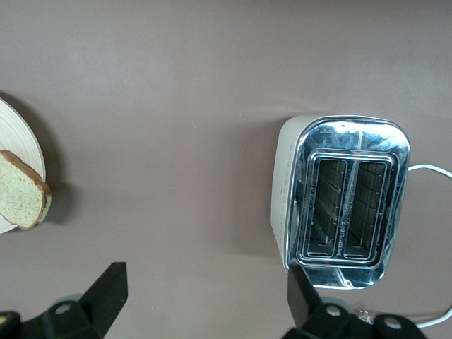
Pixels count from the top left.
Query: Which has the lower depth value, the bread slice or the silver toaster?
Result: silver toaster
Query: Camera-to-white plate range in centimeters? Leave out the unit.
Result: 51.8
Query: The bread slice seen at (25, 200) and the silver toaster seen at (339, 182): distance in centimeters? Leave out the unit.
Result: 55.3
